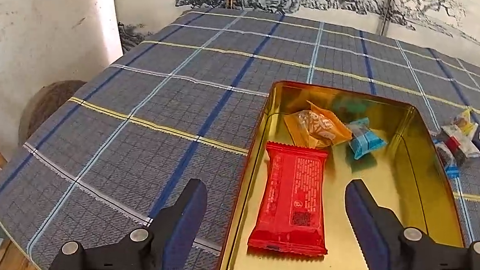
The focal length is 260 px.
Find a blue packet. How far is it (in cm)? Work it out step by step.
Position in the image: (365, 141)
Edge pixels: (354, 120), (370, 151)
Size in the image = √((370 - 354)² + (151 - 120)²) = 35 px
Physical size ≈ 3.8 cm
Distance from the camera = focal length × physical size / size in the image = 260 × 3.8 / 35 = 28.2 cm
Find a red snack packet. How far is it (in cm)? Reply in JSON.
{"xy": [291, 218], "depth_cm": 19.3}
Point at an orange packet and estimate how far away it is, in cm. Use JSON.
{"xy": [316, 128], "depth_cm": 26.1}
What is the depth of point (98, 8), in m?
0.769
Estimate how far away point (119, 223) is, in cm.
17.9
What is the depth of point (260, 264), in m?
0.173
